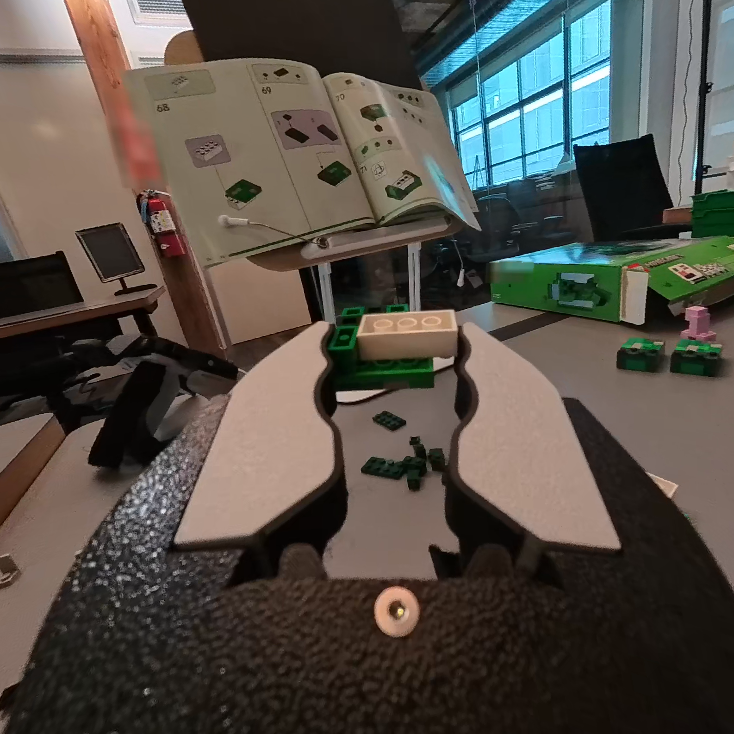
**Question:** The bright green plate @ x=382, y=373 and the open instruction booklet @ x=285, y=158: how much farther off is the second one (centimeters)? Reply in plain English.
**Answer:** Something like 24 cm.

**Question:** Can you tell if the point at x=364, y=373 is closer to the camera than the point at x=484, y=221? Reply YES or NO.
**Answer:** YES

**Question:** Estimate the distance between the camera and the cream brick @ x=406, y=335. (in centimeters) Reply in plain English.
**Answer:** I'd estimate 12 cm.

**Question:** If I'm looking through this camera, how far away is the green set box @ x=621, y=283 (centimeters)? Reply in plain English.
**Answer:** It's about 44 cm away.

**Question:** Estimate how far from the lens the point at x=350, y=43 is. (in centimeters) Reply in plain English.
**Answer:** It's about 43 cm away.

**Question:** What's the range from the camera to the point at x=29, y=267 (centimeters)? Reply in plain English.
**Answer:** It's roughly 217 cm from the lens.

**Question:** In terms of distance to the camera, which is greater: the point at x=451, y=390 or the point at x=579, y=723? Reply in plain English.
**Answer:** The point at x=451, y=390 is more distant.

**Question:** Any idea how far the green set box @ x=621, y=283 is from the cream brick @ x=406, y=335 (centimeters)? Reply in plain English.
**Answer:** Around 46 cm, point to point.

